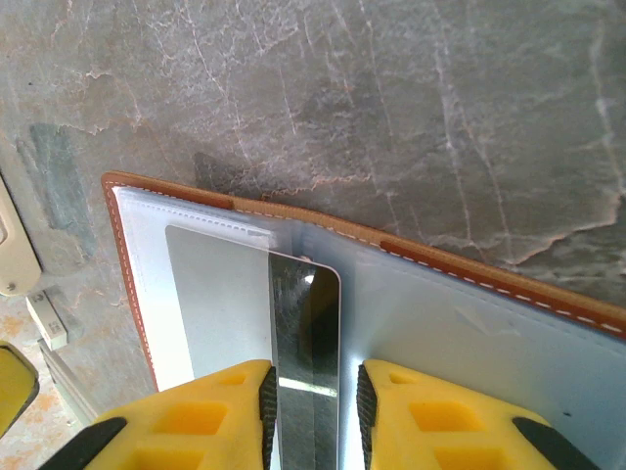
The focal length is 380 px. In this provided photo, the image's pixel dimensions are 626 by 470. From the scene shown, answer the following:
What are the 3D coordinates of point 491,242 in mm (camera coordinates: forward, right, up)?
(67, 31, -2)

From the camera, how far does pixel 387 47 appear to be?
68 mm

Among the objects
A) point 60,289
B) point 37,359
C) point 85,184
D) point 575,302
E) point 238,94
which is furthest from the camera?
point 37,359

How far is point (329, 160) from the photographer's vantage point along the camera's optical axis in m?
0.085

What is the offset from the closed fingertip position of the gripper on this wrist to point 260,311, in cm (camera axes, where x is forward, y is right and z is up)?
(1.1, -1.6, 1.3)

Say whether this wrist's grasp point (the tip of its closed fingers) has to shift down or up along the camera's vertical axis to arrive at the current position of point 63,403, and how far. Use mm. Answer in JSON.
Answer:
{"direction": "down", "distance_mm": 221}

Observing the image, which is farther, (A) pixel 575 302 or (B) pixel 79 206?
(B) pixel 79 206

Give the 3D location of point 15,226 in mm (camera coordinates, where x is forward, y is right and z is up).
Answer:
(338, -269, 5)

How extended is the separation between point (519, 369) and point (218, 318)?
0.086 meters

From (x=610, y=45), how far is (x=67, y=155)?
23.0cm

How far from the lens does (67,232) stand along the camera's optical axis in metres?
0.253

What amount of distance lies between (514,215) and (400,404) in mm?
38

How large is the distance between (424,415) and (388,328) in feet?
0.059

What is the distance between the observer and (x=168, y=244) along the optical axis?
12.7 cm

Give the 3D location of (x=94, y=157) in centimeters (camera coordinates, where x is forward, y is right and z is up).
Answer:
(17.8, -10.4, 3.5)

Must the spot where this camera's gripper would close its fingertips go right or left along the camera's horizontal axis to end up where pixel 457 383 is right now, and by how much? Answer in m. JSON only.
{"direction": "right", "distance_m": 0.028}

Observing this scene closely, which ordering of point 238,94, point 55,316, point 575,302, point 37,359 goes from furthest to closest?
point 37,359, point 55,316, point 238,94, point 575,302

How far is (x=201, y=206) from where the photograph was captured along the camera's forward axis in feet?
0.373

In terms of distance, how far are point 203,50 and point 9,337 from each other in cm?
58.8

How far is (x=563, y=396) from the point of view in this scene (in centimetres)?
6.5

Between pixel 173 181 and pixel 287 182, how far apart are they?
5.8cm

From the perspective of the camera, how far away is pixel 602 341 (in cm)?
5.9

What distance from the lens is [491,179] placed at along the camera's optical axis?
64mm

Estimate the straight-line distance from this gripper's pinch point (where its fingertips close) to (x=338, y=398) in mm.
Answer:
10

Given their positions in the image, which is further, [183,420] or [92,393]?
[92,393]

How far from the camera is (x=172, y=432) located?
67 millimetres

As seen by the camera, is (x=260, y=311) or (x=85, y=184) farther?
(x=85, y=184)
